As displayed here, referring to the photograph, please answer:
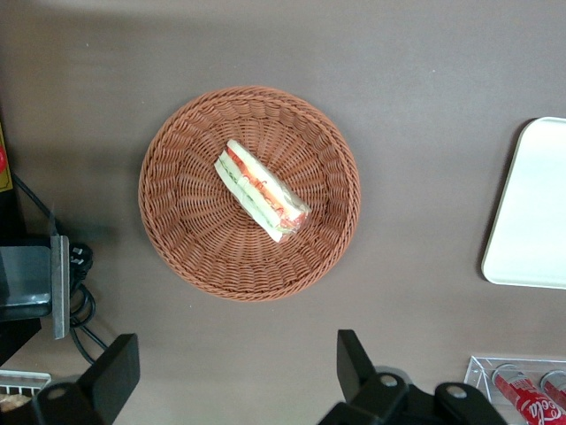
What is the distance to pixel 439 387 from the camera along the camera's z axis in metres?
0.104

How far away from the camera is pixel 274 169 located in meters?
0.478

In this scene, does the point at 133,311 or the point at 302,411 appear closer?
the point at 133,311

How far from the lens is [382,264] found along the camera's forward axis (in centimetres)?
54.9

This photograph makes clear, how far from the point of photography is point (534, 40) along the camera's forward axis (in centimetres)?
46.6

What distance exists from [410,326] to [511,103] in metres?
0.378

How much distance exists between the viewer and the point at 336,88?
470mm

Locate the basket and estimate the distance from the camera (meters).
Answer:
[186,221], 0.505 meters

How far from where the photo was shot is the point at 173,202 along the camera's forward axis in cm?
48.9

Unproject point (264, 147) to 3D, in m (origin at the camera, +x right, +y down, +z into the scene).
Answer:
(-0.028, -0.095, 0.471)

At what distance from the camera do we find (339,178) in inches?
18.33

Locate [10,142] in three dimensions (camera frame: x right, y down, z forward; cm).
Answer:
(-38.0, -10.3, 47.1)

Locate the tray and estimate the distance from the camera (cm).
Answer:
(531, 212), 53.3 cm

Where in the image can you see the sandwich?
(263, 189)

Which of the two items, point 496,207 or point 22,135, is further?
point 496,207

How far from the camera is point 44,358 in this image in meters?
0.573

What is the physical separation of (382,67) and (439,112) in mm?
106

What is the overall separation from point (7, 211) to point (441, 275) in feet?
2.138

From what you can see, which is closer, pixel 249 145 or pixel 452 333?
pixel 249 145

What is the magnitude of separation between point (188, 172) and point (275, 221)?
0.548 ft
